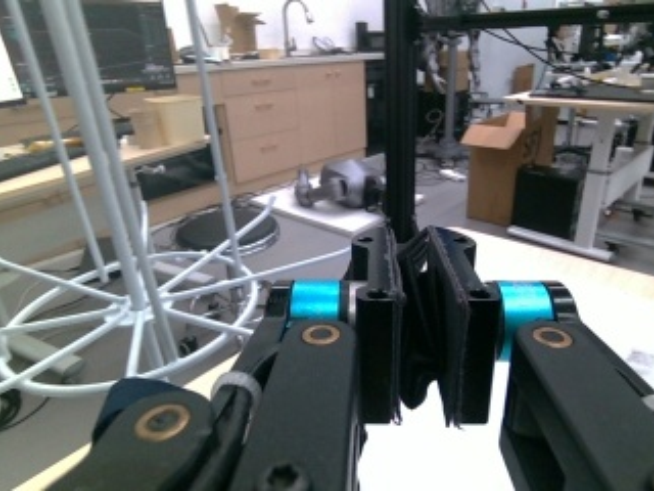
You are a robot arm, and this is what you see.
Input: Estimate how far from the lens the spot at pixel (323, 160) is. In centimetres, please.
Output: I'd say 341cm.
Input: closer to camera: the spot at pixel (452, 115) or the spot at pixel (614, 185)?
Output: That would be the spot at pixel (614, 185).
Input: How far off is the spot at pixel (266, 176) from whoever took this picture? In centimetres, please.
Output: Approximately 311cm.
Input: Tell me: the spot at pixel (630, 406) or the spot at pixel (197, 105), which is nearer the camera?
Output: Going with the spot at pixel (630, 406).
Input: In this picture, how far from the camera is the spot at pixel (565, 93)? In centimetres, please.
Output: About 188cm.
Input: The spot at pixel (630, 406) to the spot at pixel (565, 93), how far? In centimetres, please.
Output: I get 221cm.
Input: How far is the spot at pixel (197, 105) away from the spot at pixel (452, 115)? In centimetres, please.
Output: Looks like 243cm.
